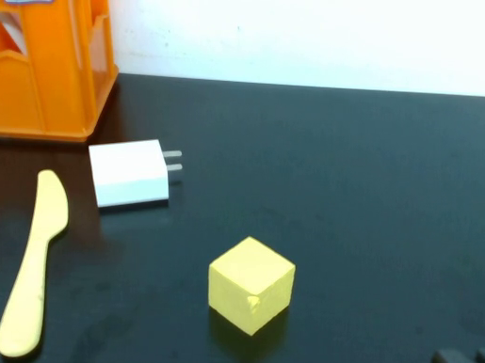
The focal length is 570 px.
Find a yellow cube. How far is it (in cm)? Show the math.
Position in the image: (251, 277)
Endpoints: (226, 317), (273, 251)
Size in pixels = sqrt((273 - 226)**2 + (317 - 251)**2) = 81 px
Real size ~ 4.8 cm
Distance from the camera = focal length * real size / size in pixels = 570 * 4.8 / 81 = 33.8 cm
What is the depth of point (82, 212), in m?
0.411
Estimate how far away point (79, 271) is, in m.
0.366
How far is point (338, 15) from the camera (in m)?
0.546
